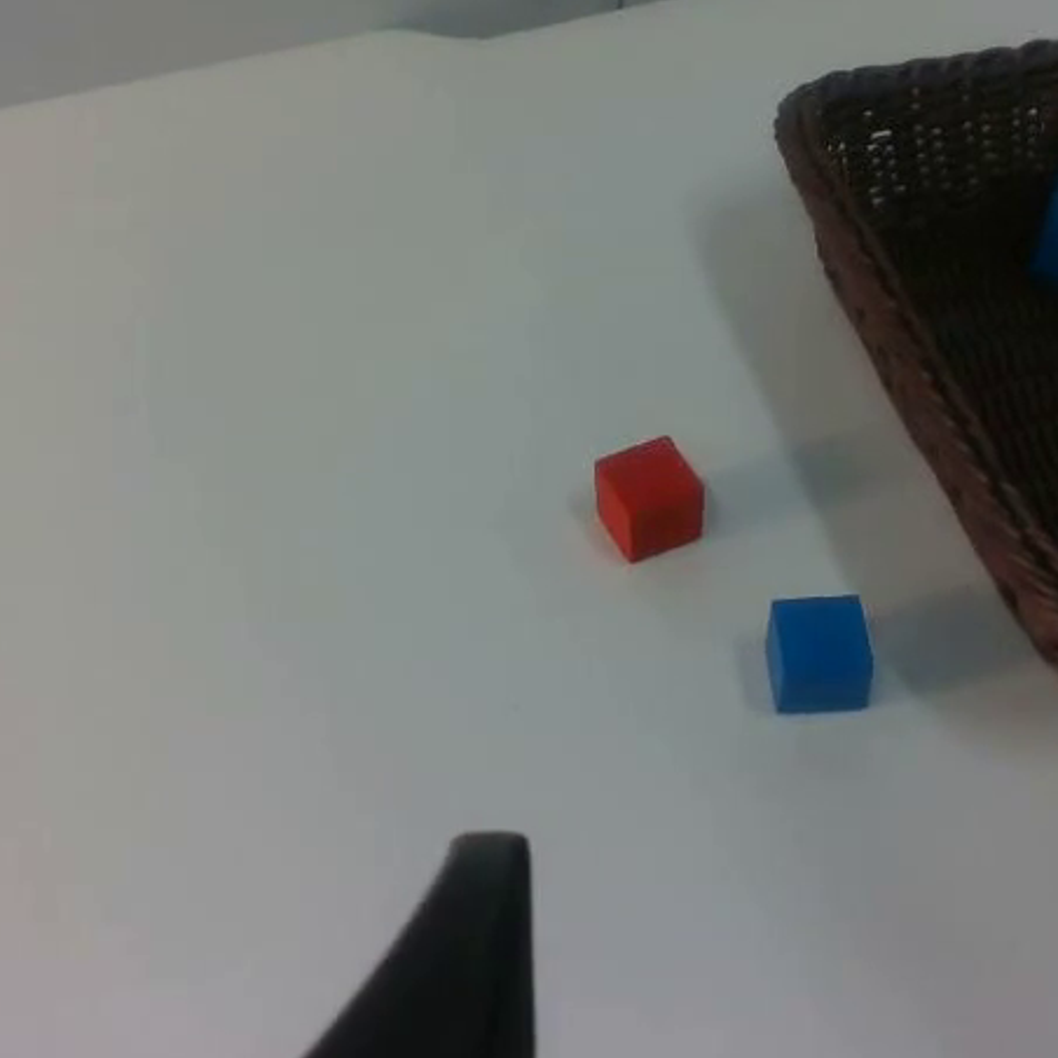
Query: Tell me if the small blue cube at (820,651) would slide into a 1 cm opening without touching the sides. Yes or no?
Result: No.
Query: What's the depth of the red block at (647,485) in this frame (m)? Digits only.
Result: 0.498
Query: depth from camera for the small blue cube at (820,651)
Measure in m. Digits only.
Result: 0.452
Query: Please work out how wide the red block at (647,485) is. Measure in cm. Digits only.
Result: 4.0
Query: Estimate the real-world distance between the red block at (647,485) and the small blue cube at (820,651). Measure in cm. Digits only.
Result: 8.8
